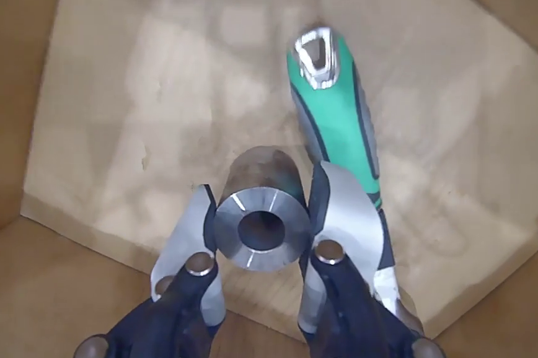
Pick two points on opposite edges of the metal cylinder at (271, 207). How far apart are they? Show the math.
Actual size ≈ 3.2 cm
Endpoints: (215, 215), (305, 203)
Size in pixels = sqrt((305 - 215)^2 + (215 - 203)^2) = 91 px
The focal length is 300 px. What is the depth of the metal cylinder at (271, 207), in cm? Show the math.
Depth = focal length * actual size / size in pixels = 300 * 3.2 / 91 = 10.5 cm
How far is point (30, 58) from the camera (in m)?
0.132
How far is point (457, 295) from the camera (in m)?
0.190
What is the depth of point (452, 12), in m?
0.121
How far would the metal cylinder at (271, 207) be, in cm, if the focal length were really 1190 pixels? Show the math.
Depth = focal length * actual size / size in pixels = 1190 * 3.2 / 91 = 41.8 cm
